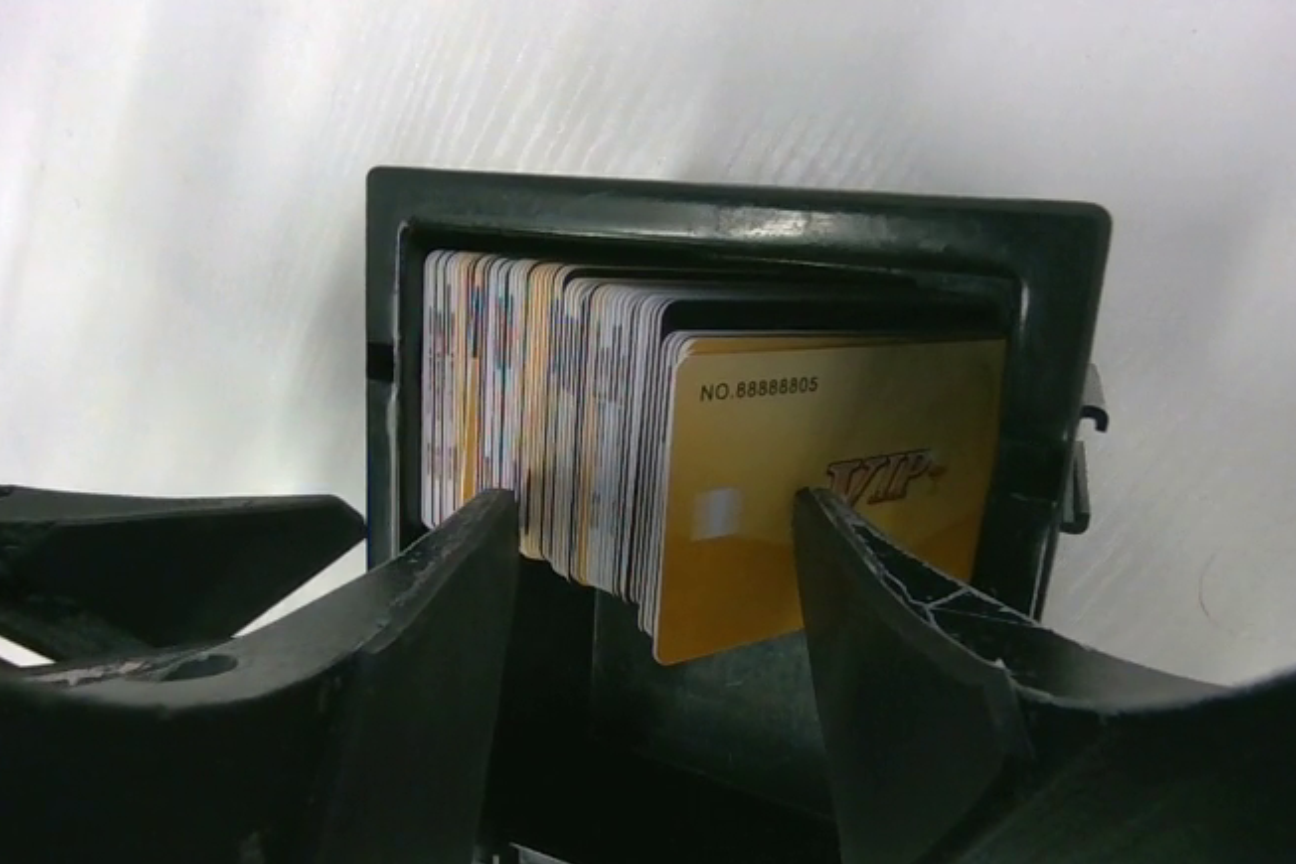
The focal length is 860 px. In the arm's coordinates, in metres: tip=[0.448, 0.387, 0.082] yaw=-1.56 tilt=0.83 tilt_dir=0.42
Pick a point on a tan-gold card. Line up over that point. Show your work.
Tan-gold card: pixel (867, 422)
Spot straight below the gripper: (652, 502)
Error right in the image ≈ 0.034 m
Error up in the image ≈ 0.015 m
Image right, in the arm's axes = (cos(yaw), sin(yaw)) = (cos(-1.56), sin(-1.56)) = (0.011, -1.000)
Image up, in the arm's axes = (-sin(yaw), cos(yaw)) = (1.000, 0.011)
Move = error right * image right + error up * image up = 0.034 * (0.011, -1.000) + 0.015 * (1.000, 0.011) = (0.015, -0.034) m
Goal = tip + move = (0.448, 0.387) + (0.015, -0.034) = (0.463, 0.353) m
Length of the move = sqrt(0.015^2 + (-0.034)^2) = 0.037 m
Lined up before moving (within 0.02 m)? 0.037 >= 0.02, so no
